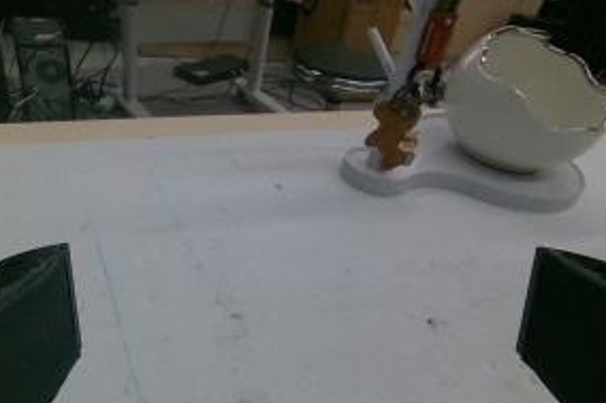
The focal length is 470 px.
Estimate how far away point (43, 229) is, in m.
0.286
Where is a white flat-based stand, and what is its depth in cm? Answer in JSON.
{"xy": [543, 190], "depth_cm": 39.8}
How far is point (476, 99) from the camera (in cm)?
38.8
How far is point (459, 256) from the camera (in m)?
0.327
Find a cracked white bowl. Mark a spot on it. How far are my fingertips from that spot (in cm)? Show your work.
Where the fingertips would meet: at (291, 269), depth: about 11.4 cm
Cracked white bowl: at (519, 126), depth: about 37.3 cm
Ahead = object depth - fingertip depth = 37.3 - 11.4 = 25.9 cm
Right of the fingertips: about 20.7 cm
Down from the fingertips: about -9.8 cm
Distance = sqrt(ahead^2 + right^2 + down^2) = sqrt(25.9^2 + 20.7^2 + (-9.8)^2) = 34.6 cm
